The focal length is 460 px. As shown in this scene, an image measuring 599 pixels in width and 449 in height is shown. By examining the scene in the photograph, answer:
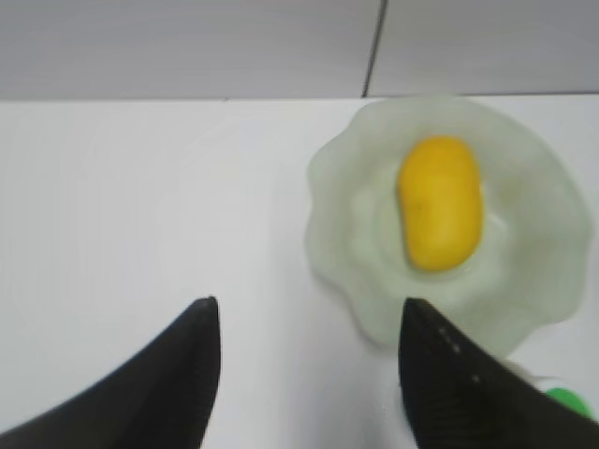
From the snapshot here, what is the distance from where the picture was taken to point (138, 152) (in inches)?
16.13

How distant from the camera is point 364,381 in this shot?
1.118ft

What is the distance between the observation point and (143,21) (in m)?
0.34

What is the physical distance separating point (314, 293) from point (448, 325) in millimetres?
267

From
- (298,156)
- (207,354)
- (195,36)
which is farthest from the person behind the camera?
(298,156)

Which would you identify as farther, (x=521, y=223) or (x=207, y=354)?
(x=521, y=223)

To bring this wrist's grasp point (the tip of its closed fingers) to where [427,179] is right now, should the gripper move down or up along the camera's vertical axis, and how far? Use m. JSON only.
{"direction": "up", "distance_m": 0.057}

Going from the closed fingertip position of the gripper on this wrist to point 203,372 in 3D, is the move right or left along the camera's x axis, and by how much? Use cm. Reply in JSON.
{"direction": "left", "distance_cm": 2.4}

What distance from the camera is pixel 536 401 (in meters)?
0.07

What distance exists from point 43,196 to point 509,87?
42.8 centimetres

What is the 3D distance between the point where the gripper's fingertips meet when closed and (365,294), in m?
0.22

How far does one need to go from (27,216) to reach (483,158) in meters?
0.38

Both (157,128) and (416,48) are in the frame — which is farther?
(157,128)

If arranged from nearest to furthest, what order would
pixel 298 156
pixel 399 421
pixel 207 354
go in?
pixel 207 354 < pixel 399 421 < pixel 298 156

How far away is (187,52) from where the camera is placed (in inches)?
14.70

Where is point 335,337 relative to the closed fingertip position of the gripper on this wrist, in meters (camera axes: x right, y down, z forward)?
(0.025, 0.063, 0.232)

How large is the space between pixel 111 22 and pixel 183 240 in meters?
0.17

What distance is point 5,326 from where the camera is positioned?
351 mm

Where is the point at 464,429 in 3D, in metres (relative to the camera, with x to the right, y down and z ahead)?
(0.028, 0.037, 0.078)

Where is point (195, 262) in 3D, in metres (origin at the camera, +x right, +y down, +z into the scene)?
(-0.084, 0.044, 0.373)

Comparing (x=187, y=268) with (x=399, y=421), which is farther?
(x=187, y=268)

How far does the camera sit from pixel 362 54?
37.8 centimetres

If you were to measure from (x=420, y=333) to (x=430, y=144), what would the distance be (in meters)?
0.28

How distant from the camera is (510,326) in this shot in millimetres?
317

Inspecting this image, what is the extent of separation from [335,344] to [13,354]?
0.24 m

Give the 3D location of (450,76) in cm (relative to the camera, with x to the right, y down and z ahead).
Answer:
(13.5, -11.8, 41.3)

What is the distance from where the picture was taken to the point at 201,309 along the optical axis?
10.9 centimetres
